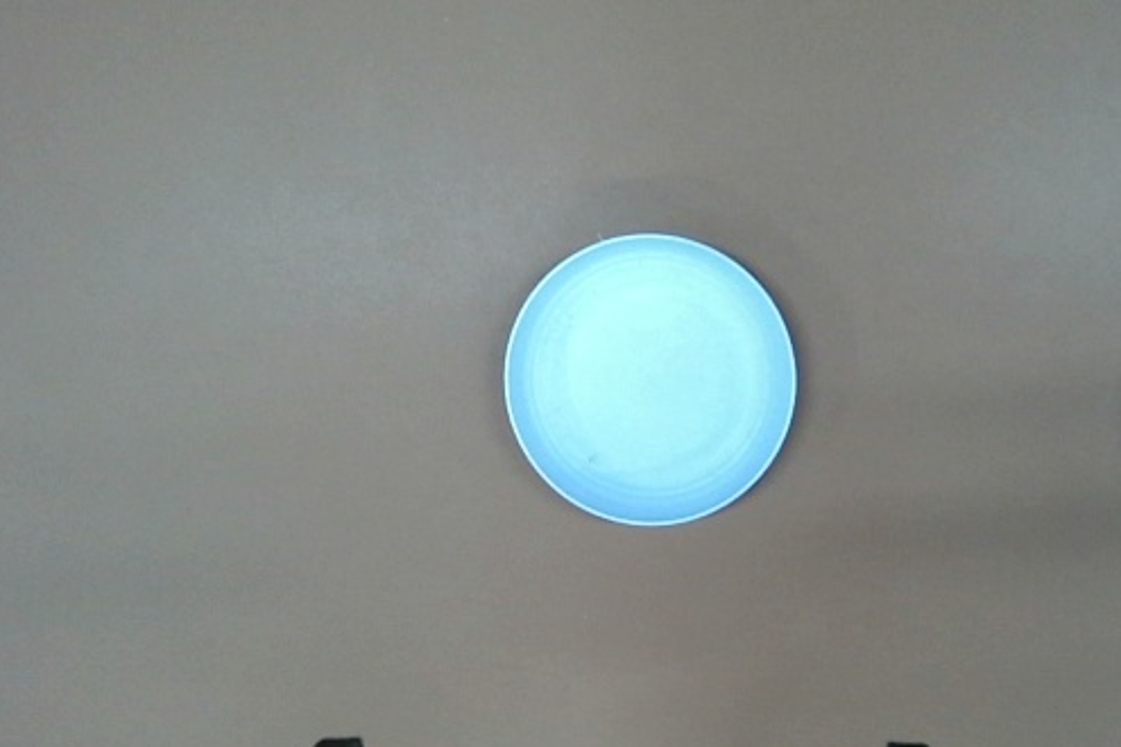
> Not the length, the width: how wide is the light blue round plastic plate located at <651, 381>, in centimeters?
19.9 cm.
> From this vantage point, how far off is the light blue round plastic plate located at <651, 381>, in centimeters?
61.0 cm.
